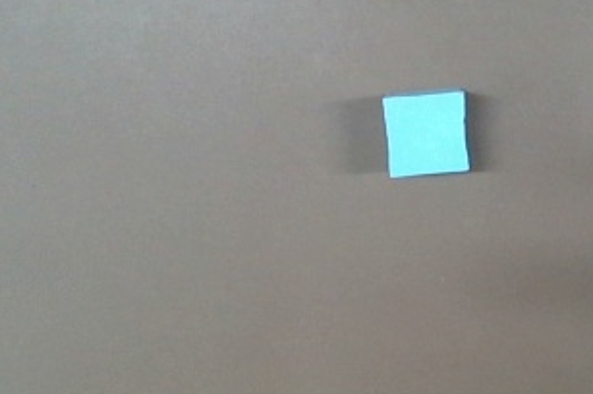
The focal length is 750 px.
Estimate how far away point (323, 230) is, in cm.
63.4
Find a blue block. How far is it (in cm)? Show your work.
Pixel: (425, 126)
Endpoints: (423, 95), (429, 174)
Size in the image = sqrt((429 - 423)^2 + (174 - 95)^2) = 79 px
True size: about 6.0 cm
Distance from the camera = focal length * true size / size in the image = 750 * 6.0 / 79 = 57.0 cm
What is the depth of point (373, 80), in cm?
61.1
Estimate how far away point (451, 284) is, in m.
0.639
